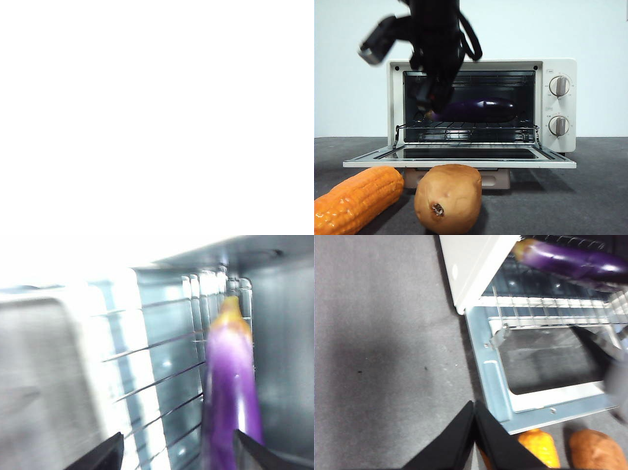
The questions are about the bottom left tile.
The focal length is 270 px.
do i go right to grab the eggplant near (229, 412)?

Yes

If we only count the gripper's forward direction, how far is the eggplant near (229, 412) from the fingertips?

2.0 inches

